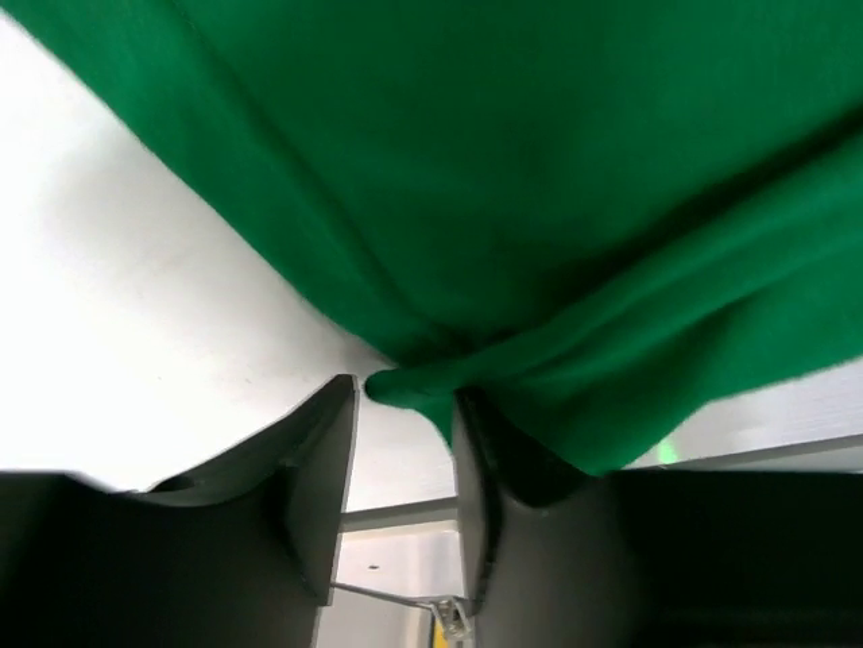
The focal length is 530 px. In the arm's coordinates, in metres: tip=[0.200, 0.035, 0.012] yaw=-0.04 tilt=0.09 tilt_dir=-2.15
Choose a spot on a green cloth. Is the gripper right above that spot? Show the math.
Green cloth: at (583, 209)
Going straight down, the gripper lands at: (402, 388)
Error right in the image ~ 0.035 m
Error up in the image ~ 0.064 m
Image right, in the arm's axes = (cos(yaw), sin(yaw)) = (cos(-0.04), sin(-0.04)) = (0.999, -0.040)
Image up, in the arm's axes = (-sin(yaw), cos(yaw)) = (0.040, 0.999)
Move = error right * image right + error up * image up = 0.035 * (0.999, -0.040) + 0.064 * (0.040, 0.999) = (0.038, 0.063) m
New position = tip + move = (0.200, 0.035) + (0.038, 0.063) = (0.238, 0.098) m
Distance to move = sqrt(0.038**2 + 0.063**2) = 0.074 m
Lined up (within 0.02 m)? 0.074 >= 0.02, so no
